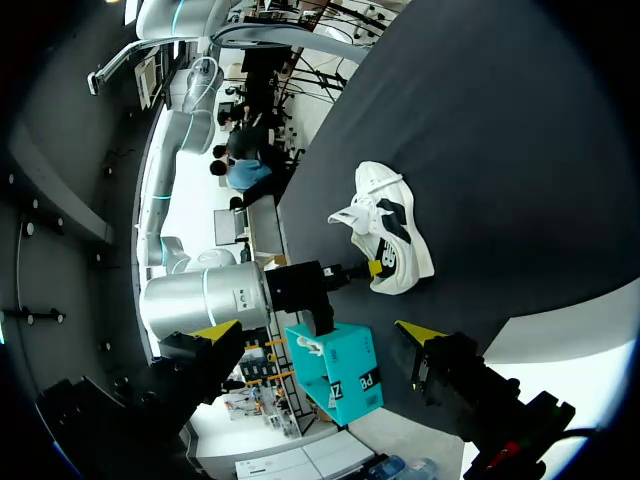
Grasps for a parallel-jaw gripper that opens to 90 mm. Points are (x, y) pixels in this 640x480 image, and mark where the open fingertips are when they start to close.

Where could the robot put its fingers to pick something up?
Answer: [[346, 204], [350, 229]]

